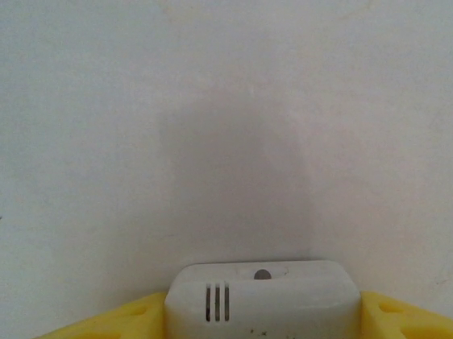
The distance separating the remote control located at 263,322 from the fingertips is 1.9 cm.
